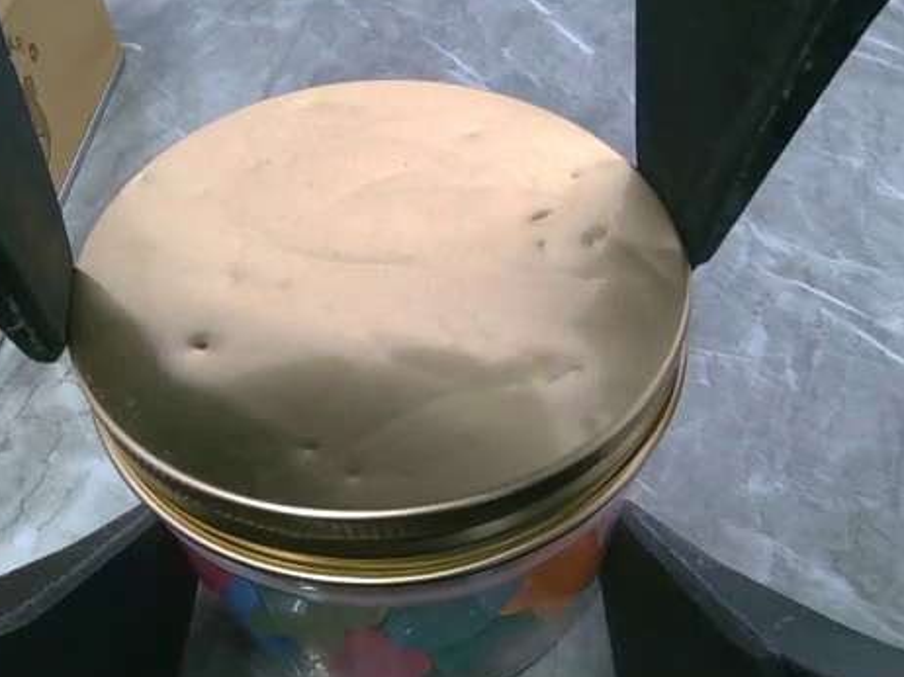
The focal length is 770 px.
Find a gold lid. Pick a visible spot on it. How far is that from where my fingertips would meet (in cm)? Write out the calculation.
Where the fingertips would meet: pixel (405, 514), depth ~ 14.9 cm
Gold lid: pixel (380, 312), depth ~ 9.5 cm
Ahead = object depth - fingertip depth = 9.5 - 14.9 = -5.4 cm
Right of the fingertips ~ -0.1 cm
Down from the fingertips ~ -3.1 cm
Distance = sqrt(ahead**2 + right**2 + down**2) = sqrt((-5.4)**2 + (-0.1)**2 + (-3.1)**2) = 6.2 cm
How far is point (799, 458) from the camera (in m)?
0.166
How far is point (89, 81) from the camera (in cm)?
22.9
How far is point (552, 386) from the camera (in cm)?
8.8
